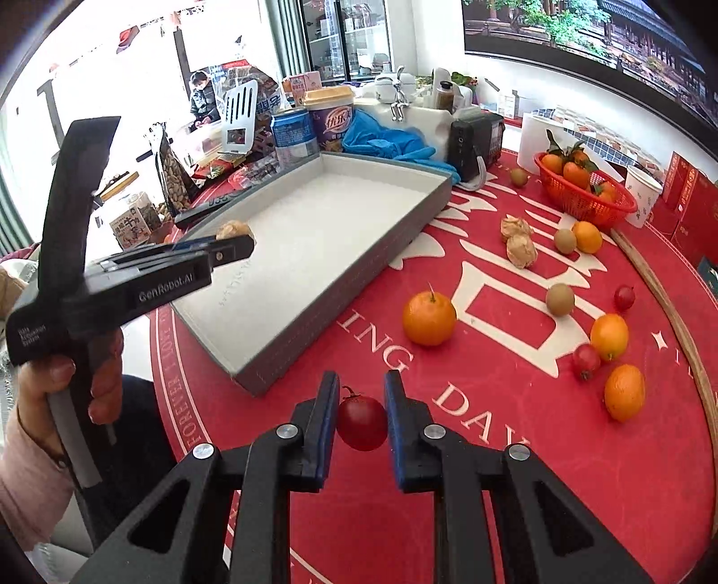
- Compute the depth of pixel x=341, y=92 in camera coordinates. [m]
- ~0.307 m
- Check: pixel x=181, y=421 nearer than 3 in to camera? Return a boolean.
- false
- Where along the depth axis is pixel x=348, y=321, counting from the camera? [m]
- ~0.202 m
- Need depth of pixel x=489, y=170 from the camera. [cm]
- ~36.4 cm
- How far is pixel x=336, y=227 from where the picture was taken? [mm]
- ~279 mm
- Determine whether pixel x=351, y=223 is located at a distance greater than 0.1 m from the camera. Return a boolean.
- true
